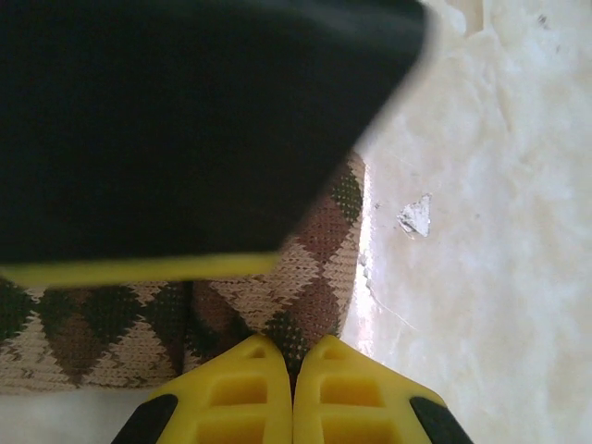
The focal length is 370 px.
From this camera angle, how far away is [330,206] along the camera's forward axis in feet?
0.298

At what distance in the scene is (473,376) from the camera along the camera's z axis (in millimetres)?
132

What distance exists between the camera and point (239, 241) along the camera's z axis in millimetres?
50

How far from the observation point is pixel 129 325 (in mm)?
91

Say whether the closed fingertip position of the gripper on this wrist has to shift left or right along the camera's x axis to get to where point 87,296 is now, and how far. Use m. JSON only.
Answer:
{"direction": "left", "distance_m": 0.052}

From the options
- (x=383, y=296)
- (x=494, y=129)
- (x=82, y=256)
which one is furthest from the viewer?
(x=494, y=129)

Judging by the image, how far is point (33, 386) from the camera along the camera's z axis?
0.310ft

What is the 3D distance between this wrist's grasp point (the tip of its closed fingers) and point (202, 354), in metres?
0.024

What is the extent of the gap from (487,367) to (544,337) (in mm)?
30

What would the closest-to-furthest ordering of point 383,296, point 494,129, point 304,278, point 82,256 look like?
point 82,256
point 304,278
point 383,296
point 494,129

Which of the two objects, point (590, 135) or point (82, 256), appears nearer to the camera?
point (82, 256)

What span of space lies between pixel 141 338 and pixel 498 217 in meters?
0.137

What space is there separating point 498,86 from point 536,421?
13.6 cm

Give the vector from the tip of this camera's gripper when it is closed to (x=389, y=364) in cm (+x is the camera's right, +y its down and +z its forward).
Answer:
(3.4, 1.4, 3.1)

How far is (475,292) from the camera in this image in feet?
0.452

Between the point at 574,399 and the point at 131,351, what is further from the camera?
the point at 574,399

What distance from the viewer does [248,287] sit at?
3.41 inches

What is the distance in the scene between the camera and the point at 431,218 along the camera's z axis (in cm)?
13.9

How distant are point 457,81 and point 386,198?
6.4 cm

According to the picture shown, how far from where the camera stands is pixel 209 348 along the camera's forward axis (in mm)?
92

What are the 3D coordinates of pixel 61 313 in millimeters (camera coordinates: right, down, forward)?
(-58, 22, 92)

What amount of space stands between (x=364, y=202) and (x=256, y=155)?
96 mm

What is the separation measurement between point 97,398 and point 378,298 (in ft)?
0.305

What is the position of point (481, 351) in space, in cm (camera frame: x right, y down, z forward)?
(7.1, 4.7, 13.4)

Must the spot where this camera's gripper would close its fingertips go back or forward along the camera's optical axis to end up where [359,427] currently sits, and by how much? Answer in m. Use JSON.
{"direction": "back", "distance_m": 0.035}

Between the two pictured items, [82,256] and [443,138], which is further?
[443,138]

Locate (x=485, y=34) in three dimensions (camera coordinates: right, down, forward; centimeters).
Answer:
(8.7, -8.5, 16.1)
